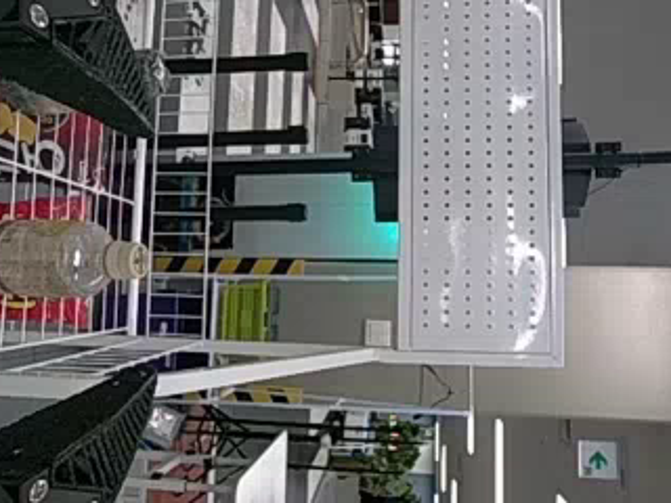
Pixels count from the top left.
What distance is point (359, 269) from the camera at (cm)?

about 226.8 centimeters

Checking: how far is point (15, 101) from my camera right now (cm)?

about 38.3 centimeters

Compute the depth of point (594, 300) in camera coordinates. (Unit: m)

about 2.060 meters

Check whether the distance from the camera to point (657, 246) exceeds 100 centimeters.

yep

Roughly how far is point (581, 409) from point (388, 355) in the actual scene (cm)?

about 190.3 centimeters

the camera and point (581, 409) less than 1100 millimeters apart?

nope

